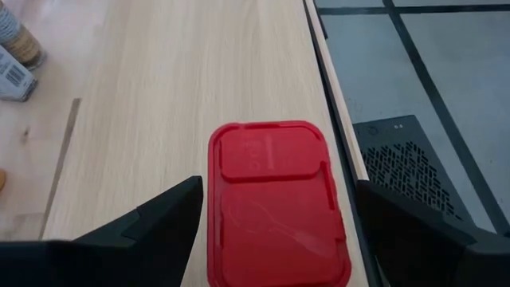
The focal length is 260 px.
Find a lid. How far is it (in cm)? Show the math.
Position in the image: (276, 246)
Endpoints: (208, 205), (337, 203)
Size in the image = sqrt((337 - 208)**2 + (205 - 203)**2) = 129 px
True size ~ 4.4 cm
Depth = focal length * true size / size in the image = 260 * 4.4 / 129 = 8.9 cm
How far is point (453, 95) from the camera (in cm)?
139.5
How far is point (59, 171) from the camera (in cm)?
32.7
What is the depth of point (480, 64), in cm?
150.9
